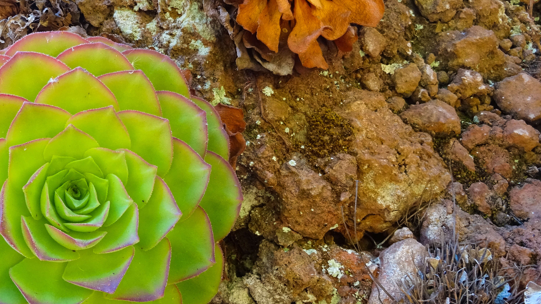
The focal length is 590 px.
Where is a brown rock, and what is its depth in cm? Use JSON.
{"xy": [391, 160], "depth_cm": 37.6}
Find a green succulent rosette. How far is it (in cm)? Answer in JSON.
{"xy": [59, 209], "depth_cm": 27.5}
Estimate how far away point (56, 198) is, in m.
0.27
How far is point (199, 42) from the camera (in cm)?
39.7
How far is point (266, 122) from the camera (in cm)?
38.2
